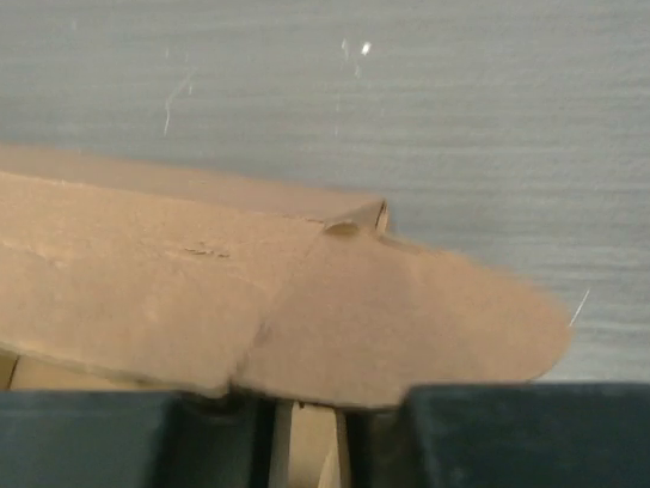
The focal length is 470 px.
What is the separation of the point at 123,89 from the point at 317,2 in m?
0.189

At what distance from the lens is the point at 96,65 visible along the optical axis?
1.403 ft

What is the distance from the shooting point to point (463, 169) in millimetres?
351

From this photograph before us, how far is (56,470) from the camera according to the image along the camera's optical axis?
0.101 feet

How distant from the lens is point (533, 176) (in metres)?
0.342

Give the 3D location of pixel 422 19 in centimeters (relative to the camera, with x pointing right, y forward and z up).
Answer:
(8.2, 39.8, 18.9)

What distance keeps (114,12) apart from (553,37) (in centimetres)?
39.5

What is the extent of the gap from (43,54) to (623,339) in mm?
537

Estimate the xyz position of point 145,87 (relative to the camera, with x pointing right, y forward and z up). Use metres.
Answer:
(-0.159, 0.412, 0.138)

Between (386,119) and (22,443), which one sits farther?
(386,119)

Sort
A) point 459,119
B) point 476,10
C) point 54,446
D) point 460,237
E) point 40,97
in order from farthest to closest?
point 40,97, point 476,10, point 459,119, point 460,237, point 54,446

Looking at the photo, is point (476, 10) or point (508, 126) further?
point (476, 10)

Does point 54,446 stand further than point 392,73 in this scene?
No

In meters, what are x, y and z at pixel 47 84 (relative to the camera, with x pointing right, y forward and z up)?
(-0.257, 0.427, 0.148)

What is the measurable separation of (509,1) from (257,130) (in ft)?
0.775

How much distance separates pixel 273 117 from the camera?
0.385 metres

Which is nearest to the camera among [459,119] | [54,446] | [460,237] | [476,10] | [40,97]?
[54,446]

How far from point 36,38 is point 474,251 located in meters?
0.451

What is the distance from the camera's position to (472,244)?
13.05 inches

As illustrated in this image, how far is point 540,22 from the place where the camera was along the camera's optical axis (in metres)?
0.383

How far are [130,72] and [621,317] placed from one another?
43.5cm

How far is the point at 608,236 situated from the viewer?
0.321 m

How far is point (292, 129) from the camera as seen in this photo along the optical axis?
38.0cm
